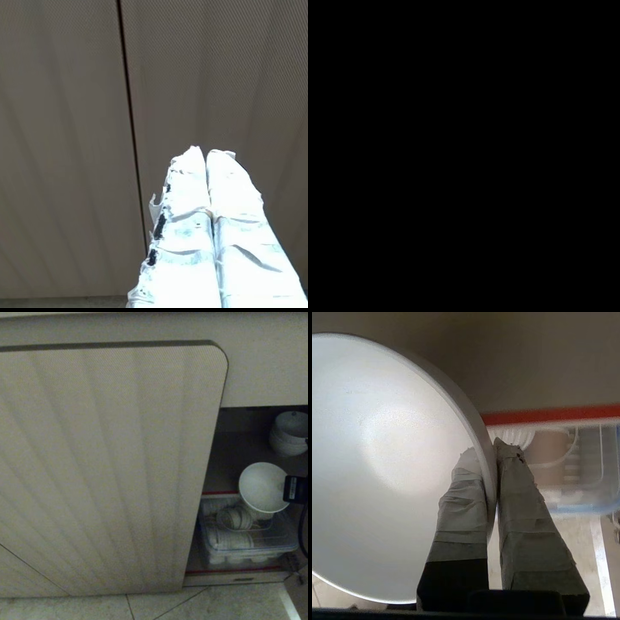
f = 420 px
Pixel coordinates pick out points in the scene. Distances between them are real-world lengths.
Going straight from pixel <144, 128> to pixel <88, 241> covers 22.3 centimetres.
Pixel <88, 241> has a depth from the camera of 52.9 centimetres.
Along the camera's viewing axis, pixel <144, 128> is 36.6 centimetres out.
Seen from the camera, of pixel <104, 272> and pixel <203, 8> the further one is pixel <104, 272>.
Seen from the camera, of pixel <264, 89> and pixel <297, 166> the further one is pixel <297, 166>.
